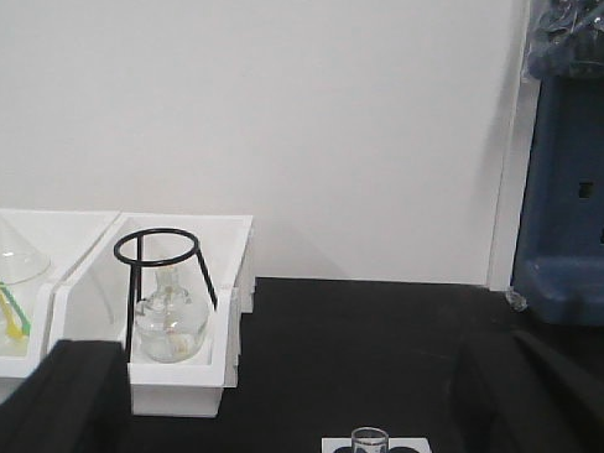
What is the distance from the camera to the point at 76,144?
751 mm

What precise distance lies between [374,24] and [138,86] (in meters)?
0.282

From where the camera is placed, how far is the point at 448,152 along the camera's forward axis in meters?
0.730

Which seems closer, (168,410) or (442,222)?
(168,410)

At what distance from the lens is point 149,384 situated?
523 mm

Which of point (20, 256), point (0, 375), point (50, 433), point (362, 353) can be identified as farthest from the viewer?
point (20, 256)

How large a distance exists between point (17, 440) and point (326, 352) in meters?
0.590

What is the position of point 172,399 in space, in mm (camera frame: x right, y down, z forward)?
(-116, 155, 552)

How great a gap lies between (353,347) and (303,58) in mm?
328

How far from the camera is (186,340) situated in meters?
0.621

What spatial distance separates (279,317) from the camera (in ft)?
2.357

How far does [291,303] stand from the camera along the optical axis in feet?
2.453

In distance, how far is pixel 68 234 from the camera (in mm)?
726

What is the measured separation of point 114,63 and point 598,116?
1.787ft

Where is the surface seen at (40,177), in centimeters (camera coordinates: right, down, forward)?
(-33.1, -6.2, 77.1)

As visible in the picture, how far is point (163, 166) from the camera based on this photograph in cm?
75.7

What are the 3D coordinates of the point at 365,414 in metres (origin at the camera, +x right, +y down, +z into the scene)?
(0.058, 0.173, 0.569)

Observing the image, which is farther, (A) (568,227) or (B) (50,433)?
(A) (568,227)

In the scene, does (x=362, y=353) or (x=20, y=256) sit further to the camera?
(x=20, y=256)

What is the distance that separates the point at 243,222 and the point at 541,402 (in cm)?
62.0

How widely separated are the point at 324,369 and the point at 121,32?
0.438 meters

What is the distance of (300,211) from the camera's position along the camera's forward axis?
0.771 meters

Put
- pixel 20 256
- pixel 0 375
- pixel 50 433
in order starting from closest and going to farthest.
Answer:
pixel 50 433 → pixel 0 375 → pixel 20 256
